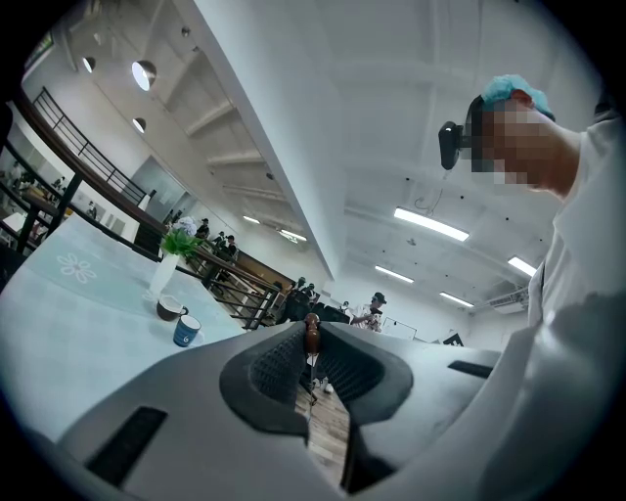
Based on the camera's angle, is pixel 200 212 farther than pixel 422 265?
Yes

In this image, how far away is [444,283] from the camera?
392.8cm

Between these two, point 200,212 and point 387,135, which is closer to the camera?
point 387,135

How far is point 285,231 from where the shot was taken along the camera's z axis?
19.004ft

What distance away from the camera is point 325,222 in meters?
2.977

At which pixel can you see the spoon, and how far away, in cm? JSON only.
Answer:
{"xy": [310, 332], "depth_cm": 10.0}

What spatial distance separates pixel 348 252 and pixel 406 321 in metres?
3.249

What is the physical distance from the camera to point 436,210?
2.422 metres

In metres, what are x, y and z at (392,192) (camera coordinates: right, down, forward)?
(1.619, -1.178, 2.681)

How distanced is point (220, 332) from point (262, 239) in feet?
19.997

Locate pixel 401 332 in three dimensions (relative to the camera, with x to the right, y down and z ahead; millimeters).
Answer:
(3020, 2799, 4230)

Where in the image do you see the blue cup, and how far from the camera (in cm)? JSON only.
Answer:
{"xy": [185, 332], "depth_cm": 35.3}

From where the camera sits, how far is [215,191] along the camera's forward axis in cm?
525.1

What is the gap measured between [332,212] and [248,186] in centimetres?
358.2

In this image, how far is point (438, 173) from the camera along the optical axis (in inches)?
73.06

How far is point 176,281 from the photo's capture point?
0.749 meters

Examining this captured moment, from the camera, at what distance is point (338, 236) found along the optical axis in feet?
13.089

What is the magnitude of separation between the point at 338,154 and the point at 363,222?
74.53 inches

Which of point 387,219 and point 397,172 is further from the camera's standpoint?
point 387,219
